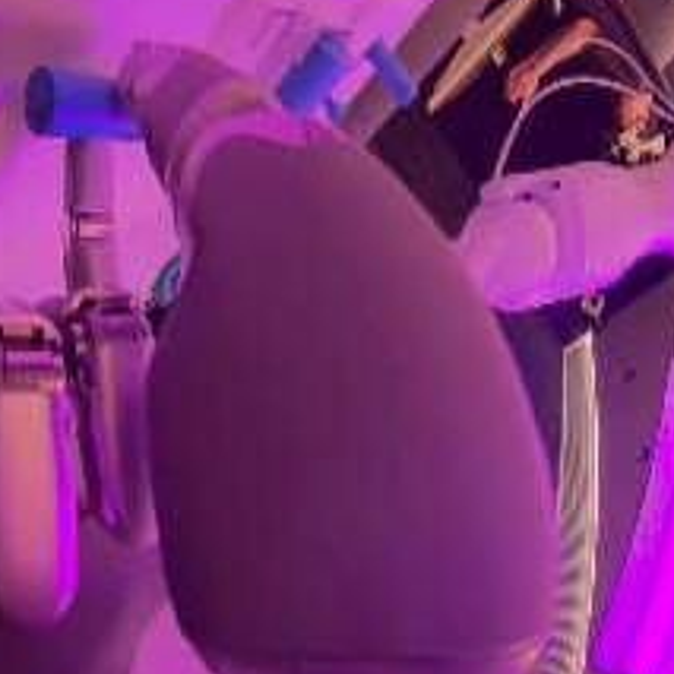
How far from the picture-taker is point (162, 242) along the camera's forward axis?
11.28 inches

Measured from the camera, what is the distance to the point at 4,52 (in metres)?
0.072

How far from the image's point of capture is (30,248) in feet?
0.496

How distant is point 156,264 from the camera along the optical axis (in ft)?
1.041

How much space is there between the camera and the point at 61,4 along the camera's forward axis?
7.6cm

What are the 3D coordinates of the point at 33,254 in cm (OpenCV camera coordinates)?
(-13.6, -2.8, 15.6)

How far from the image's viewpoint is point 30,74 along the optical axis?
81 millimetres

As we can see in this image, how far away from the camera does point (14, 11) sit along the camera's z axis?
6.6cm

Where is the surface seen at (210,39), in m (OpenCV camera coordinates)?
(-0.043, -0.091, 0.140)

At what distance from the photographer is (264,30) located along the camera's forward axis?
143mm

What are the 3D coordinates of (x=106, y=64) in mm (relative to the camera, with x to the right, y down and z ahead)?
(-68, -69, 106)

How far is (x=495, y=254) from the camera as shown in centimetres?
44.5
